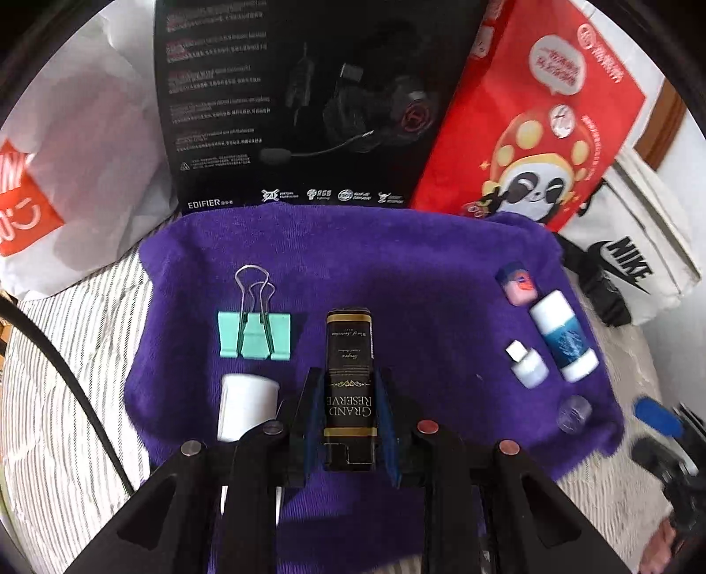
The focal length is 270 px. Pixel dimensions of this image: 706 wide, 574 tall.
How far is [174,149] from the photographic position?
140mm

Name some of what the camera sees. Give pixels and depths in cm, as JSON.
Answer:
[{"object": "black box", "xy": [350, 389], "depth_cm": 11.6}]

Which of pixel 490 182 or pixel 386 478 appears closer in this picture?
pixel 386 478

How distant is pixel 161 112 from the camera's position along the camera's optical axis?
11.2 centimetres

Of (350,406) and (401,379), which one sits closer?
(350,406)

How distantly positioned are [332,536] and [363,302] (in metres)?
0.148

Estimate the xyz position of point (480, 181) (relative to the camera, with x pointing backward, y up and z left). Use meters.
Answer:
(-0.196, 0.108, -0.115)

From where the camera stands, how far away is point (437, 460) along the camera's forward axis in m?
0.062

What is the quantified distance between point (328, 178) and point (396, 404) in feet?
0.580

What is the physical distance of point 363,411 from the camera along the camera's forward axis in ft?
0.365

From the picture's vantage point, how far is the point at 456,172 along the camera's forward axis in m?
0.193

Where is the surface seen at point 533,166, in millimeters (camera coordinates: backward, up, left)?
(-179, 128, -169)

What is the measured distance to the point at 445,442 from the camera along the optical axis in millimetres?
69

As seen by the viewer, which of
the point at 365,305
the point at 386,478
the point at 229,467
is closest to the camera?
the point at 229,467

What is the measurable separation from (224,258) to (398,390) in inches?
5.35

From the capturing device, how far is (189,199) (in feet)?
0.595

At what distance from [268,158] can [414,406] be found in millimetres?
185

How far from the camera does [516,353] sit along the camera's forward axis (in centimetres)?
16.9
